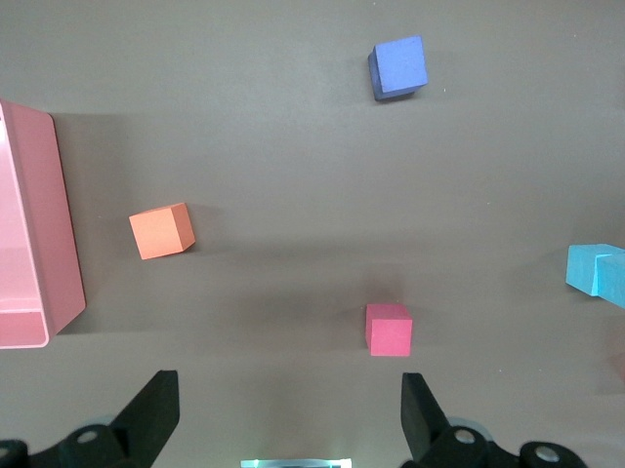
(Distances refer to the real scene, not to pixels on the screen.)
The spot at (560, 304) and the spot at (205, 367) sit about 586 millimetres from each other.
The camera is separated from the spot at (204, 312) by 602 millimetres.
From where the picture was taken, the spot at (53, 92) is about 529 millimetres away.
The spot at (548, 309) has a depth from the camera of 607 millimetres.
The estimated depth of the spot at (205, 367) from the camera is 623 millimetres.
